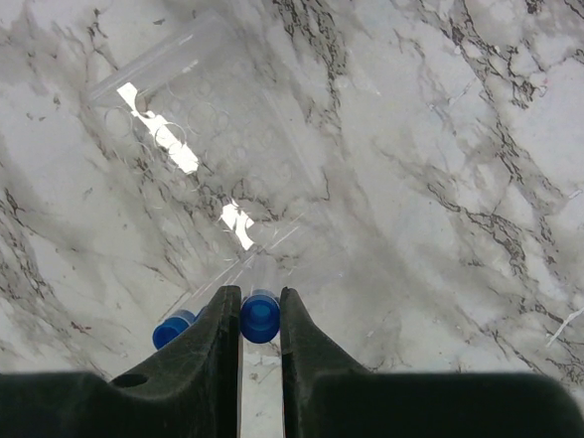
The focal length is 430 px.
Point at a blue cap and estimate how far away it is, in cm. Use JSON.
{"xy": [261, 310], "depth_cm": 12.8}
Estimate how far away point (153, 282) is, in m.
0.258
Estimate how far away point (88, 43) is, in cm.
23.2
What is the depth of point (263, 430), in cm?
26.8
